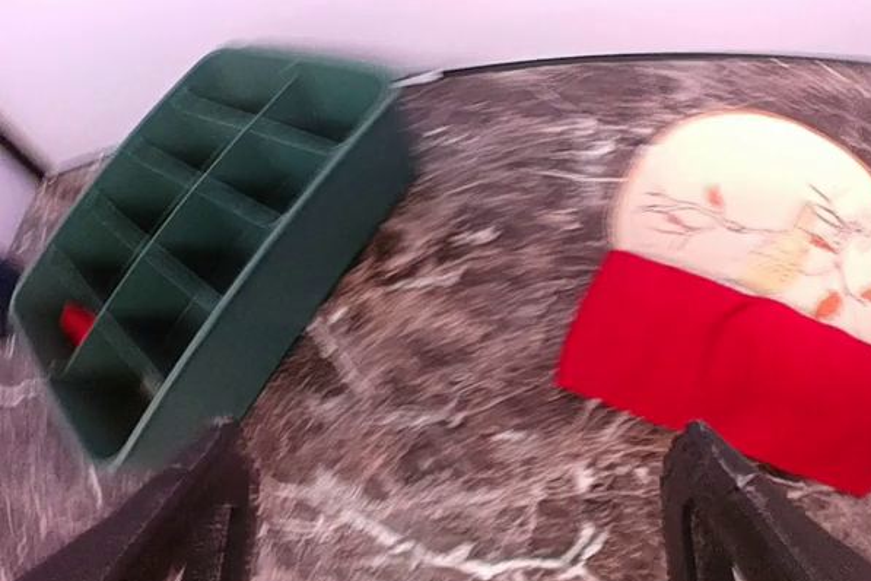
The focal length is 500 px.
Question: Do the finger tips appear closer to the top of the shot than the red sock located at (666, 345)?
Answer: no

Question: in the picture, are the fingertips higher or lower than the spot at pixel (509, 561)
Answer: higher

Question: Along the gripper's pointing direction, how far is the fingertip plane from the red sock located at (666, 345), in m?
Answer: 0.124

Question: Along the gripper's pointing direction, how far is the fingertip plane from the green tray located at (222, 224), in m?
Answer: 0.258

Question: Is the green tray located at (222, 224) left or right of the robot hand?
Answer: left

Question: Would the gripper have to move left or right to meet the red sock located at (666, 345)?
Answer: right

